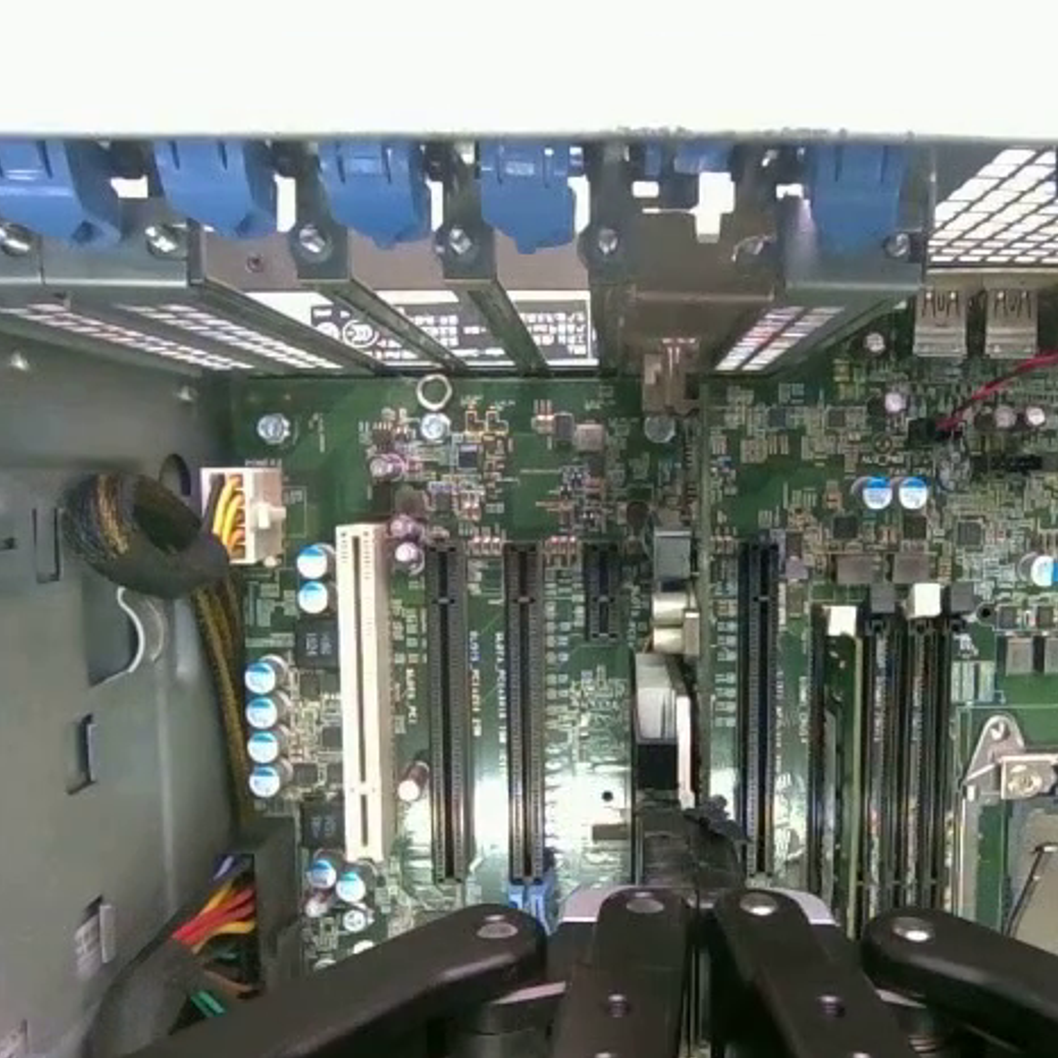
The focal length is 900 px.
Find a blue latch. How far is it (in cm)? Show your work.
Location: (532, 194)
Opposite edges: (482, 199), (573, 193)
Size in the image = sqrt((573 - 482)^2 + (199 - 193)^2) = 91 px
Physical size: about 1.1 cm
Depth = focal length * physical size / size in the image = 900 * 1.1 / 91 = 10.9 cm
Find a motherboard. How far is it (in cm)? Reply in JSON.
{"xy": [602, 591], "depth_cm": 23.4}
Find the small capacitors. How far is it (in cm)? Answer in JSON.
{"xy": [266, 718], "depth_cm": 22.7}
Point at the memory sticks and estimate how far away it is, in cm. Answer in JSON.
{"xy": [850, 761], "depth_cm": 23.9}
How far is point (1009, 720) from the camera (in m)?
0.241
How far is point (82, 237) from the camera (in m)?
0.116
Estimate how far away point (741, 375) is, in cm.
22.9
